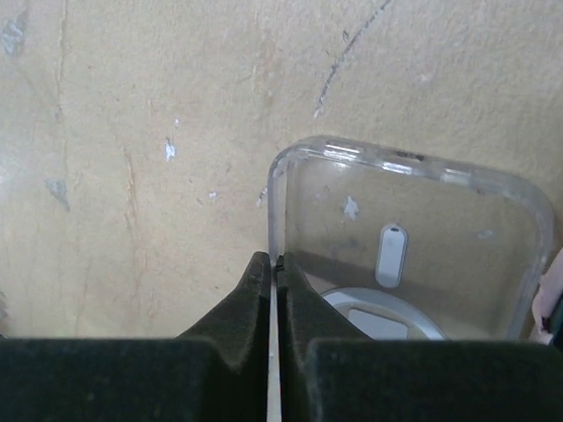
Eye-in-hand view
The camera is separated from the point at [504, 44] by 4 inches.
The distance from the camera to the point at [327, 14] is 4 inches.
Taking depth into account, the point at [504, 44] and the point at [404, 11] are 1 inch apart.
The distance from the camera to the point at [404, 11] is 4 inches.
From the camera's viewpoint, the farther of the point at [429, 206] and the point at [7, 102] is the point at [7, 102].
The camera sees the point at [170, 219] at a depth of 7 inches.
